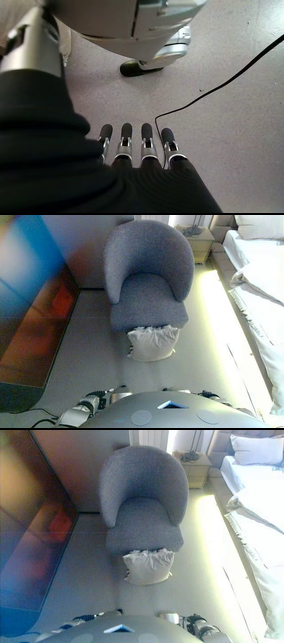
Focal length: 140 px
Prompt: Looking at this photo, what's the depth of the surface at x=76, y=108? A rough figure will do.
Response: About 28in

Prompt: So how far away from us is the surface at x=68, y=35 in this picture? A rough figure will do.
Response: About 22in

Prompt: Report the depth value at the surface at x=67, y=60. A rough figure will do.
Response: About 25in

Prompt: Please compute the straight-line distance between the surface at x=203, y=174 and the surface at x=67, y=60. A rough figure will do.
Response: About 34in

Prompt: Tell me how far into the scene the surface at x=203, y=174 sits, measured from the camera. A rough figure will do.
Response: About 28in

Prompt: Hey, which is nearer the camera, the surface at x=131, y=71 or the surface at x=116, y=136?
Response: The surface at x=131, y=71

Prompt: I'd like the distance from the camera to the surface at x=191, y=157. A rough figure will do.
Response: About 27in

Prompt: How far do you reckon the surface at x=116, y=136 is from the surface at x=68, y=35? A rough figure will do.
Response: About 19in

